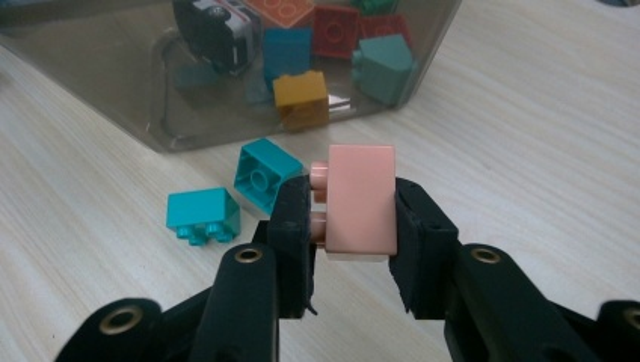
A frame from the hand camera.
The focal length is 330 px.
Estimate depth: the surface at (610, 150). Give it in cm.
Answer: 21.1 centimeters
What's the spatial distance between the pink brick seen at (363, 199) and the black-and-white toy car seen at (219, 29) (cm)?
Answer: 9.4 centimeters
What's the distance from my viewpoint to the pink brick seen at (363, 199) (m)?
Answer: 0.097 meters
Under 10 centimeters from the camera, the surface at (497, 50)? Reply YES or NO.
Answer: NO
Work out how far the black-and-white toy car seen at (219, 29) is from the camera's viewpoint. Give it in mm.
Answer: 134 millimeters
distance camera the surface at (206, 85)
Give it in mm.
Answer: 165 millimeters
